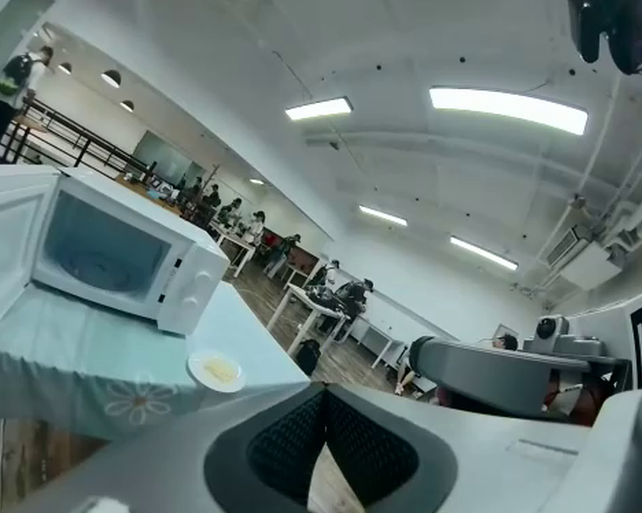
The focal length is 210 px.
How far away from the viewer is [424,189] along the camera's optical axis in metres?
3.467

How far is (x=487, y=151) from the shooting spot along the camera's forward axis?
2.022 metres

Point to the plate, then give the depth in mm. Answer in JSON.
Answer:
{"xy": [218, 371], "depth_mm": 429}

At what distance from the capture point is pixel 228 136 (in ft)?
10.966

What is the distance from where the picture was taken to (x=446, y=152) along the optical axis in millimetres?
2511

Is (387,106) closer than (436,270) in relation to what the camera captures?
Yes

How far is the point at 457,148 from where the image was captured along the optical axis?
2.322 m

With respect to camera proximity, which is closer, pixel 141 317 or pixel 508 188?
pixel 141 317

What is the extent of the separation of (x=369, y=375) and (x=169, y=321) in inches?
140.63

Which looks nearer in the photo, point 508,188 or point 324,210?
point 508,188

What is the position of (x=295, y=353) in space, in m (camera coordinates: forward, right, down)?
(2.414, -0.328, 1.216)

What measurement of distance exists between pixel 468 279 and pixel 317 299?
3.497m

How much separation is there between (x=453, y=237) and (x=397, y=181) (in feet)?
4.894

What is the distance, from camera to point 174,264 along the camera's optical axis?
1.426 ft

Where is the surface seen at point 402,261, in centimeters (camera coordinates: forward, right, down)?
(474.2, 195.0, 9.0)

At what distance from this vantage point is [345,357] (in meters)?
3.413

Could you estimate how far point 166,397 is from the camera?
29.4 centimetres

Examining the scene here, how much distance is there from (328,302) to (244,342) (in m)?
1.942

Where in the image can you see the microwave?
(114, 257)
